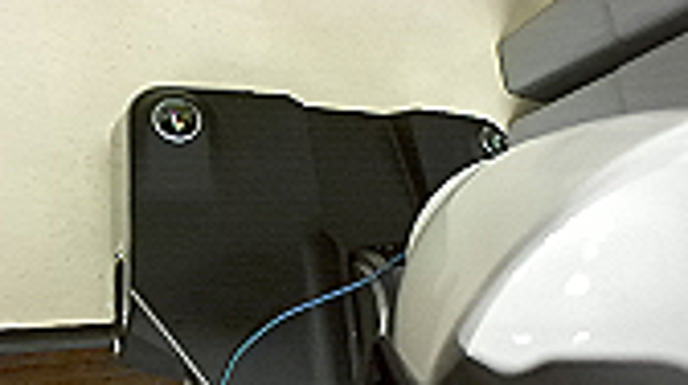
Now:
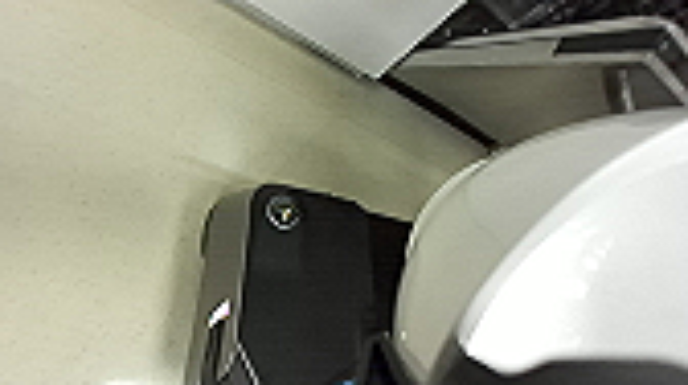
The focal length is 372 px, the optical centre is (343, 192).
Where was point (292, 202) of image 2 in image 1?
[189, 106]
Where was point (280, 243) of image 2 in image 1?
[178, 159]
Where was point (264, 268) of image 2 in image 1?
[158, 193]
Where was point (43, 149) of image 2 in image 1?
out of view
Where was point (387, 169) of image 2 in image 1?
[353, 61]
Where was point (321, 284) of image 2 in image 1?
[243, 202]
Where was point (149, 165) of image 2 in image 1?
[44, 97]
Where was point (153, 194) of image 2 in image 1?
[58, 131]
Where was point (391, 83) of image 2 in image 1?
out of view
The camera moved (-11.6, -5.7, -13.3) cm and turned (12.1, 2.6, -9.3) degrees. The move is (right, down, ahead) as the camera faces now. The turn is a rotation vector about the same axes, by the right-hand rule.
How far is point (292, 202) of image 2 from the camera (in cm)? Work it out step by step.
Same point in image 1: (189, 106)
Lens distortion: small
Without the rotation = (189, 106) rotated by (-12.1, -2.6, 9.3) degrees = (184, 160)
Parallax in x = 184 − 292 = -108 px
Pixels from centre = 184 − 343 = -159 px
Depth = (focal length × move right − pixels from centre × move ahead) ÷ parallax = (372 × (-11.6) − (-159) × (-13.3)) ÷ (-108) = (-4315.2 − 2114.7) ÷ (-108) = -6429.9 ÷ (-108) = 59.5 cm
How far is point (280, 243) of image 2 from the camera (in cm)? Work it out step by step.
Same point in image 1: (178, 159)
Lens distortion: small
Without the rotation = (178, 159) rotated by (-12.1, -2.6, 9.3) degrees = (159, 209)
Parallax in x = 159 − 280 = -121 px
Pixels from centre = 159 − 343 = -184 px
Depth = (focal length × move right − pixels from centre × move ahead) ÷ parallax = (372 × (-11.6) − (-184) × (-13.3)) ÷ (-121) = (-4315.2 − 2447.2) ÷ (-121) = -6762.4 ÷ (-121) = 55.9 cm
